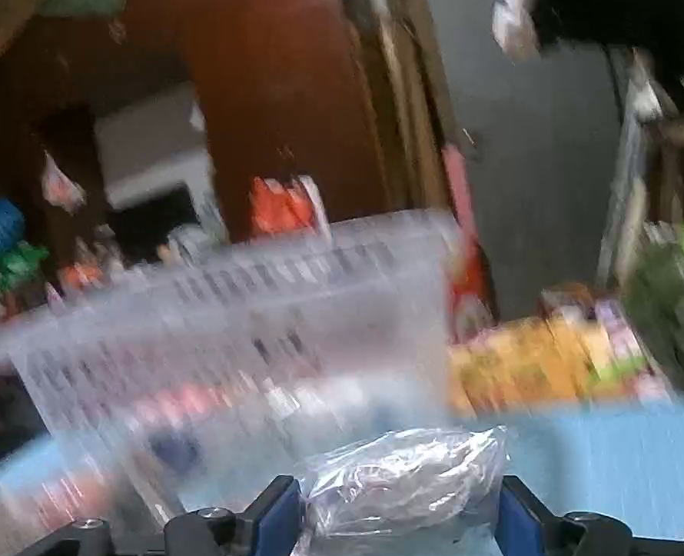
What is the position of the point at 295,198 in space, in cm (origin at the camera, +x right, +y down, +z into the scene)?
(-20.6, -35.0, 251.1)

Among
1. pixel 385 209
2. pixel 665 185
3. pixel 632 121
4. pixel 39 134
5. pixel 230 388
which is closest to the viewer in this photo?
pixel 230 388

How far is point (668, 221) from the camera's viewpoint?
56.67 inches

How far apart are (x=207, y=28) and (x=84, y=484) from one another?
8.922 feet

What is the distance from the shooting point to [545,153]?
254.0cm

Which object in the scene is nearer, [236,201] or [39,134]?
[236,201]

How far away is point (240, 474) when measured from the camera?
278mm

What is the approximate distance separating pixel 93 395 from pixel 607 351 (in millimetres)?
943

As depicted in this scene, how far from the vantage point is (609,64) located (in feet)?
7.795

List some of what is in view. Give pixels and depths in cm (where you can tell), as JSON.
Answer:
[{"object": "brown wardrobe", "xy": [251, 71], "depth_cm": 251.7}, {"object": "clear plastic bag", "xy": [413, 478]}, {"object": "clear slatted basket", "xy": [251, 317]}, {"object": "table", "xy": [635, 478], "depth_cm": 24.5}]

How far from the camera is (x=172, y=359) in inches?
10.70

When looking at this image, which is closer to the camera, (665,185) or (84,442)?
(84,442)

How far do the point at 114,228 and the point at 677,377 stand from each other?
10.480 ft

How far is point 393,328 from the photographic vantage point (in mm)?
260

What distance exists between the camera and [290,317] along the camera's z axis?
24.9 centimetres

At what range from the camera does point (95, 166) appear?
3428 millimetres

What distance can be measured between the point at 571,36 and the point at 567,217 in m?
1.610

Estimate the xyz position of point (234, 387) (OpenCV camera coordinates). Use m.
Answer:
(-0.052, 0.051, 0.267)
